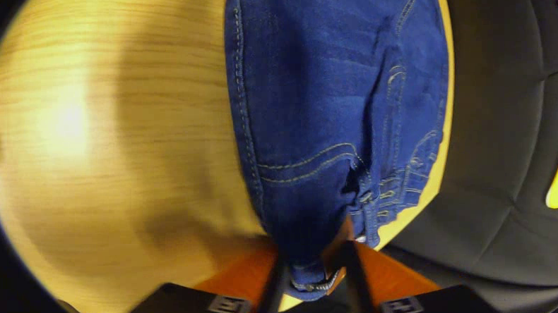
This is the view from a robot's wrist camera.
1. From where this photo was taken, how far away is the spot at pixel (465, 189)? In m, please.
The depth is 0.415 metres.
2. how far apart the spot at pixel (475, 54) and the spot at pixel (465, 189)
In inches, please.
Best guess: 14.8 inches.
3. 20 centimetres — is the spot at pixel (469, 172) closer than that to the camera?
Nope
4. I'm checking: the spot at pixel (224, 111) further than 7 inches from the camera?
Nope
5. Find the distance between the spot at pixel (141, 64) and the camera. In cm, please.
Its depth is about 7.3 centimetres.
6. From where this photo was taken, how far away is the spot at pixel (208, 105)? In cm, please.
The camera is 9.7 centimetres from the spot at pixel (208, 105).
